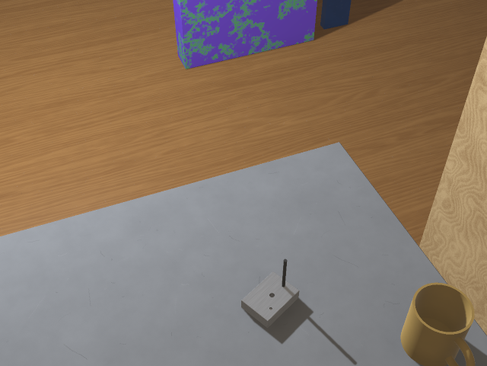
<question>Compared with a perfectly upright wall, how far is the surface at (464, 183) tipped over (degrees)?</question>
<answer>0</answer>
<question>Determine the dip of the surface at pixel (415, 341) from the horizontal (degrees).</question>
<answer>90</answer>
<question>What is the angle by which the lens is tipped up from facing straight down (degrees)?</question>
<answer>45</answer>
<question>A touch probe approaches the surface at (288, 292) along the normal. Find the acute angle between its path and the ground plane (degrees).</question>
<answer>90</answer>
